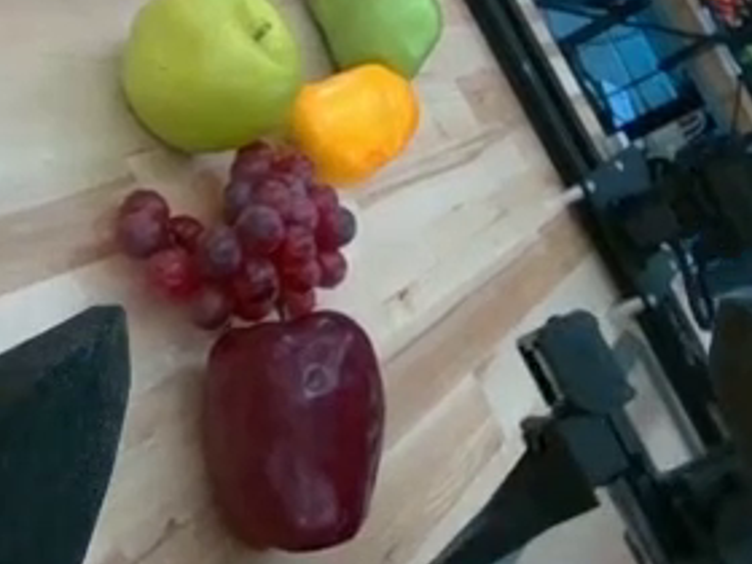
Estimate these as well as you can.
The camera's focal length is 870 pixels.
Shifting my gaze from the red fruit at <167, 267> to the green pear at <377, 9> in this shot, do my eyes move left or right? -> right
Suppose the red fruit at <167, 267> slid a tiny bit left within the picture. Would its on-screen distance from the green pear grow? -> yes
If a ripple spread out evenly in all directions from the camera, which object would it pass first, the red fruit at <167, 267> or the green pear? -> the red fruit
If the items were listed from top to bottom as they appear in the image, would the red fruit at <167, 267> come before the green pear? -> no
